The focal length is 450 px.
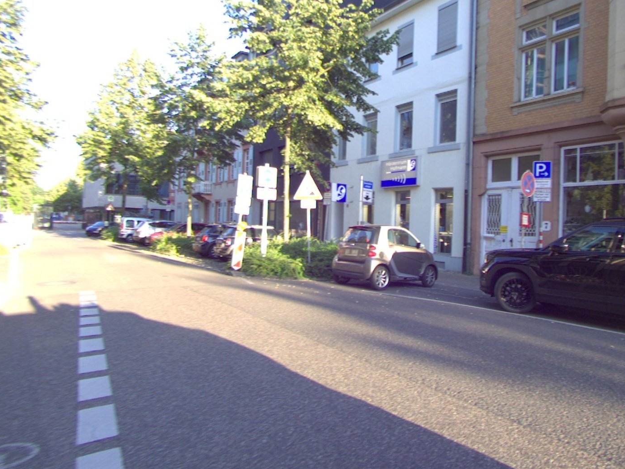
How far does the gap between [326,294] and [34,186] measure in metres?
32.6

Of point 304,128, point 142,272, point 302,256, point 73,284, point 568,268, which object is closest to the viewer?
point 568,268

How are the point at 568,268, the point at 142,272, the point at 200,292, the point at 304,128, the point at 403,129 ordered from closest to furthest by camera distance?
the point at 568,268 → the point at 200,292 → the point at 142,272 → the point at 304,128 → the point at 403,129

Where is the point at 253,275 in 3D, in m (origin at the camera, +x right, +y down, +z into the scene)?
(-1.71, 1.14, 13.03)

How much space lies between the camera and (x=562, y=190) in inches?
500

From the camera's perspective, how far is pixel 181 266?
14640 millimetres

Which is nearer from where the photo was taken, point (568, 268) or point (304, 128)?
point (568, 268)

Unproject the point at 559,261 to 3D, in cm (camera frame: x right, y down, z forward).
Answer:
(420, 43, 752)

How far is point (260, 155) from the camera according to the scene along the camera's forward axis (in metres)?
28.4

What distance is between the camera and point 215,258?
735 inches

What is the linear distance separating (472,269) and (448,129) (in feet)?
26.6

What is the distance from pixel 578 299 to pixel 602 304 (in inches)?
14.4

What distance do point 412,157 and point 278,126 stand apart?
17.4ft

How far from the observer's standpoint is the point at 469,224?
15.2 m

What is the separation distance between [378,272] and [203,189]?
27039mm

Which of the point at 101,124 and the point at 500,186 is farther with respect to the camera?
the point at 101,124

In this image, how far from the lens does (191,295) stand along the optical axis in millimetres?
8457

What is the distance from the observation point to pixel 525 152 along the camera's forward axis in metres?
13.8

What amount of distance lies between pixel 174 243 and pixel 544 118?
1638 centimetres

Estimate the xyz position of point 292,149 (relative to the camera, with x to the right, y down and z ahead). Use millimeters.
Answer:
(-663, -2826, 15329)

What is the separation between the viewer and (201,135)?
22.2 meters

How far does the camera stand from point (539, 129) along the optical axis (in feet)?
43.0

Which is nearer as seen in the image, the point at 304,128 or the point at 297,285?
the point at 297,285
